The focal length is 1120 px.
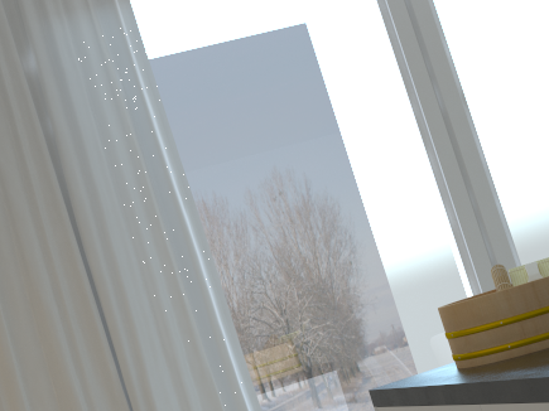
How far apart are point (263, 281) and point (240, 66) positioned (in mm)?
751

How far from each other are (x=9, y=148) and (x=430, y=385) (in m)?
1.77

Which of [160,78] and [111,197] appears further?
[160,78]

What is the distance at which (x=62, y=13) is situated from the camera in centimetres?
358

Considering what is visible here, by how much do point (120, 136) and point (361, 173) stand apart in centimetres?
87

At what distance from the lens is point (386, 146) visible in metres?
3.93

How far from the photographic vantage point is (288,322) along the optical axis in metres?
3.73

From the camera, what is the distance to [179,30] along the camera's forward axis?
3833 millimetres

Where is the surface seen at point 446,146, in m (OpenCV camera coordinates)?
(0.60, -0.21, 3.95)

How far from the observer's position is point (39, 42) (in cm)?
354

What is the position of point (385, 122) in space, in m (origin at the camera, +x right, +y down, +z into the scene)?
(0.39, -0.29, 3.95)

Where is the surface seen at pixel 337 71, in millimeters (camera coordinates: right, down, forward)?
(221, -472, 3941)

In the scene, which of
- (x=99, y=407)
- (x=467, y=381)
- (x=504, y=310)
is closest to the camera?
(x=467, y=381)

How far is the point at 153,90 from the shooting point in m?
3.66

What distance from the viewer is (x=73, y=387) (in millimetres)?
3340

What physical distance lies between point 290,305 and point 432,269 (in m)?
0.52

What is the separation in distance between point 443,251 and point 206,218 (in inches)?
33.2

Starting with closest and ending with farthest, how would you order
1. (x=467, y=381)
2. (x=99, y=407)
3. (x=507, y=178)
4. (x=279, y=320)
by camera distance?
(x=467, y=381) < (x=99, y=407) < (x=279, y=320) < (x=507, y=178)

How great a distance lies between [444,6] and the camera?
4082 millimetres

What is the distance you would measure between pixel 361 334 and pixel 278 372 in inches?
12.5

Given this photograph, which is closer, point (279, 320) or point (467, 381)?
point (467, 381)

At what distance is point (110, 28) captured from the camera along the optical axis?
12.0ft

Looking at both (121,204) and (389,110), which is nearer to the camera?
(121,204)
